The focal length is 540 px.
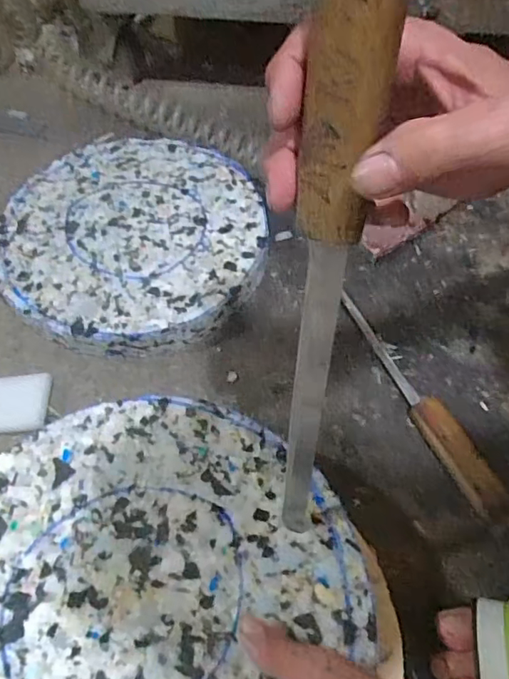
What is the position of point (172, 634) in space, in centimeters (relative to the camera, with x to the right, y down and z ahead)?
(-5.4, 19.4, 35.1)

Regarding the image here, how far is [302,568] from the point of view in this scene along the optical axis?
0.373m

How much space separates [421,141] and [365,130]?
0.075ft

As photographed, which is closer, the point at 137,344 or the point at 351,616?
the point at 351,616

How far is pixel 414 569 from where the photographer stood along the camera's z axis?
18.19 inches

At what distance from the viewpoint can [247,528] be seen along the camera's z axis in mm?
389

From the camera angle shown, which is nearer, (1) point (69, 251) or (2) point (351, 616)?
(2) point (351, 616)

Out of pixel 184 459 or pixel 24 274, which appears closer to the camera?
pixel 184 459

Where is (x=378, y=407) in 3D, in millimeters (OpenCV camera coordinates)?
(126, 69, 549)

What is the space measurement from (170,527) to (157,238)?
1.141ft

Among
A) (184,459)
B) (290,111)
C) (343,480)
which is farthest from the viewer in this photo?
(343,480)

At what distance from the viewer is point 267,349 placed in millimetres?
594

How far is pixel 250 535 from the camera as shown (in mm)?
386

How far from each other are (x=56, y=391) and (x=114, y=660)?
293mm

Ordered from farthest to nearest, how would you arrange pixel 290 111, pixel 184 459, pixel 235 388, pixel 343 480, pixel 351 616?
pixel 235 388 → pixel 343 480 → pixel 184 459 → pixel 351 616 → pixel 290 111

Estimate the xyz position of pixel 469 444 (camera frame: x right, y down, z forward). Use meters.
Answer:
(0.205, 0.100, 0.516)

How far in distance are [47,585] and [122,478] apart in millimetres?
87

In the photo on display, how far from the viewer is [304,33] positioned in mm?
212

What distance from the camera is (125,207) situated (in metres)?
0.654

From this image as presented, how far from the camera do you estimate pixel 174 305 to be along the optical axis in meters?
0.572

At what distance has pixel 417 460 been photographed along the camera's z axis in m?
0.517

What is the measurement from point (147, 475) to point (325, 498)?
136 millimetres

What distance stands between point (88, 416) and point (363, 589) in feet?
0.811
